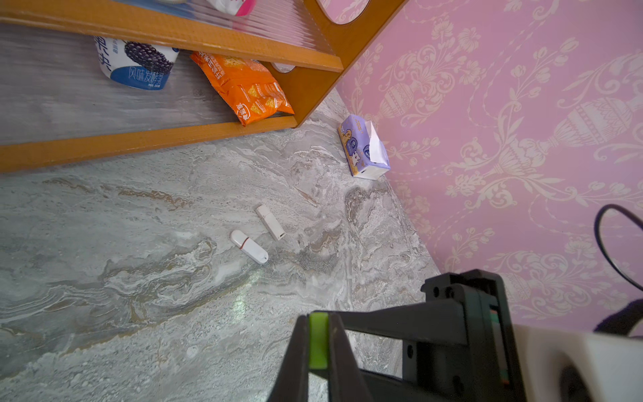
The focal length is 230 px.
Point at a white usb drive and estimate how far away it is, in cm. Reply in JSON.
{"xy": [239, 239], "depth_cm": 29.8}
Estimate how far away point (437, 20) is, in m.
0.54
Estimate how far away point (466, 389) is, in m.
0.11
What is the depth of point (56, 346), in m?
0.18
